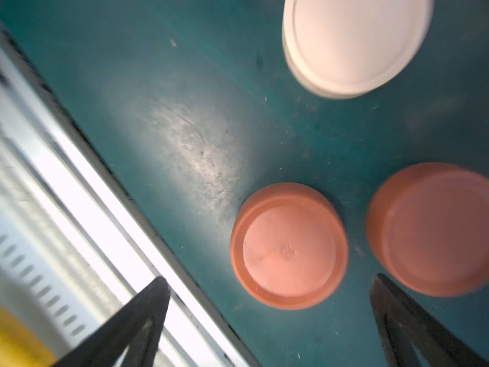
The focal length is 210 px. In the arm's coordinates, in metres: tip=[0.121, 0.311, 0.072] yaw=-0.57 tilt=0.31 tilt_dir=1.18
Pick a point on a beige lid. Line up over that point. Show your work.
Beige lid: pixel (352, 47)
Where the gripper would land: (269, 243)
Offset right in the picture ~ 0.046 m
Offset up in the picture ~ 0.112 m
Picture right, in the arm's axes = (cos(yaw), sin(yaw)) = (cos(-0.57), sin(-0.57)) = (0.842, -0.540)
Picture up, in the arm's axes = (-sin(yaw), cos(yaw)) = (0.540, 0.842)
Move = offset right * picture right + offset up * picture up = 0.046 * (0.842, -0.540) + 0.112 * (0.540, 0.842) = (0.099, 0.069) m
Target = tip + move = (0.121, 0.311) + (0.099, 0.069) = (0.220, 0.380) m
Length of the move = sqrt(0.099**2 + 0.069**2) = 0.121 m
Lined up to begin with (within 0.02 m)? 0.121 >= 0.02, so no
